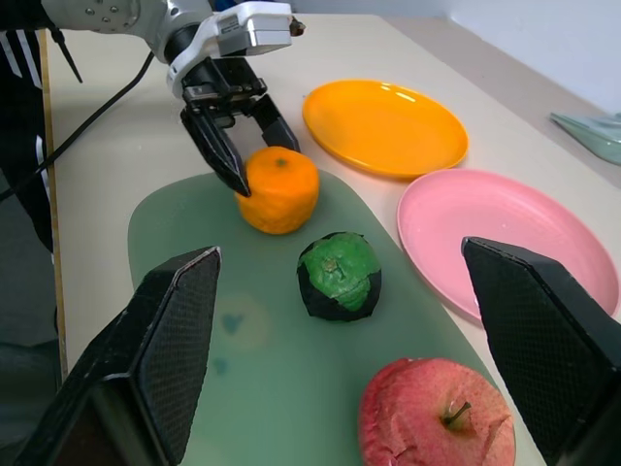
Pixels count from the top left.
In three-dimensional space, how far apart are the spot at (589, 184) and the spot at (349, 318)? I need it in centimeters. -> Somewhere around 38.1 cm.
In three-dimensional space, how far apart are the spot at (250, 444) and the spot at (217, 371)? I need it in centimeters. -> Somewhere around 4.7 cm.
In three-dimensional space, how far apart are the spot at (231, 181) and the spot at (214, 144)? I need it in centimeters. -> Somewhere around 2.9 cm.
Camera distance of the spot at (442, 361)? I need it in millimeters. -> 195 mm, roughly.
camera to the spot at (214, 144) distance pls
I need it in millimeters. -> It's about 278 mm away.
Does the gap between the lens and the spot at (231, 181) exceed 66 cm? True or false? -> false
